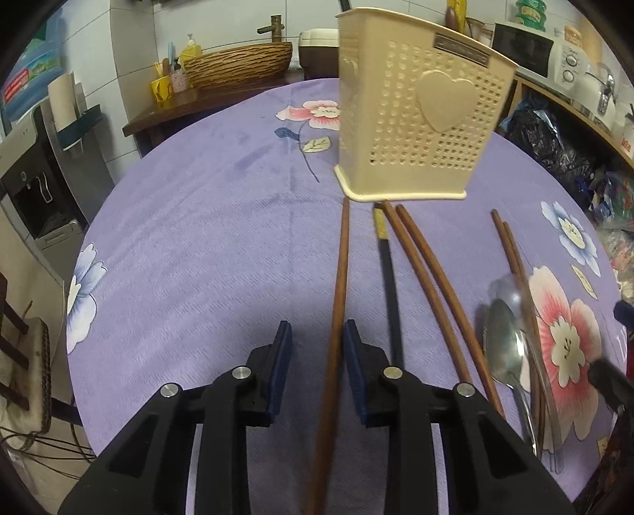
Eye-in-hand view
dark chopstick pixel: (388, 277)
